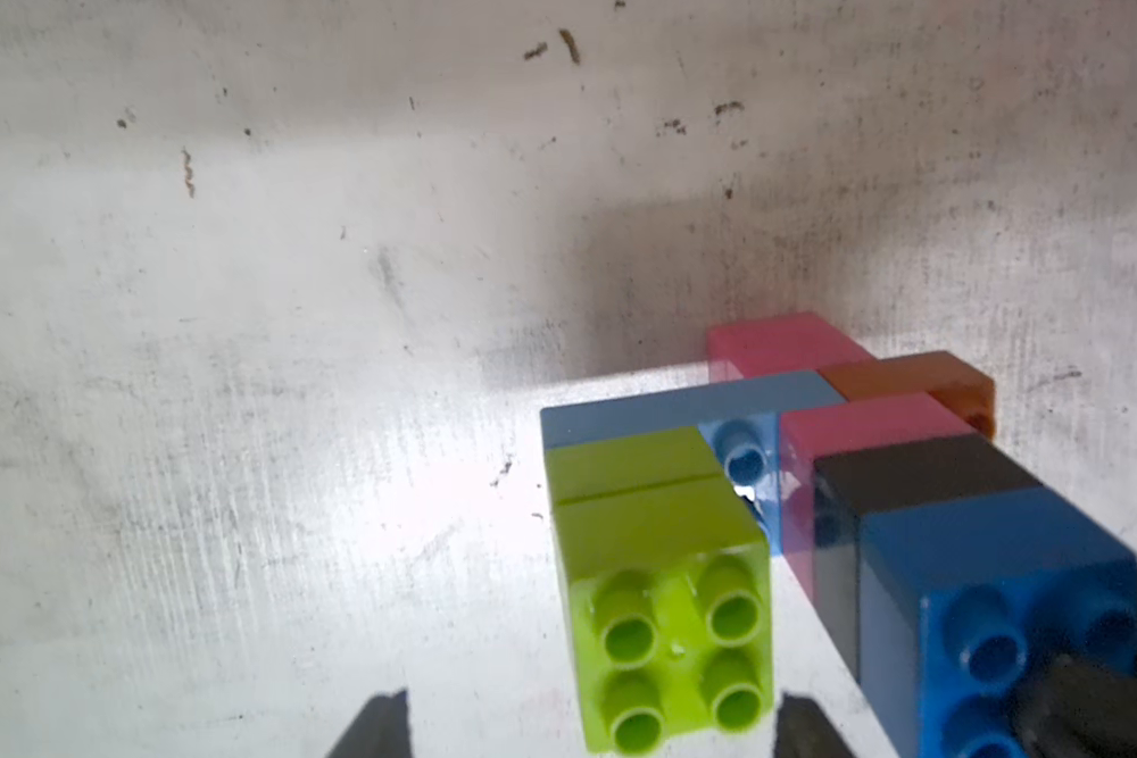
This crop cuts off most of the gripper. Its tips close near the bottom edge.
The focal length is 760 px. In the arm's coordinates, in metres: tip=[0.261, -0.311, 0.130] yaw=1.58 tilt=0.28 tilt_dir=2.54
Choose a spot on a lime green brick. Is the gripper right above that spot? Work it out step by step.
Lime green brick: pixel (669, 572)
Where the gripper would land: (568, 616)
Error right in the picture ≈ 0.016 m
Error up in the picture ≈ 0.006 m
Picture right, in the arm's axes = (cos(yaw), sin(yaw)) = (cos(1.58), sin(1.58)) = (-0.009, 1.000)
Picture up, in the arm's axes = (-sin(yaw), cos(yaw)) = (-1.000, -0.009)
Move = error right * picture right + error up * picture up = 0.016 * (-0.009, 1.000) + 0.006 * (-1.000, -0.009) = (-0.006, 0.016) m
Target = tip + move = (0.261, -0.311) + (-0.006, 0.016) = (0.255, -0.295) m
Length of the move = sqrt((-0.006)^2 + 0.016^2) = 0.017 m
Lined up (within 0.02 m)? 0.017 < 0.02, so yes
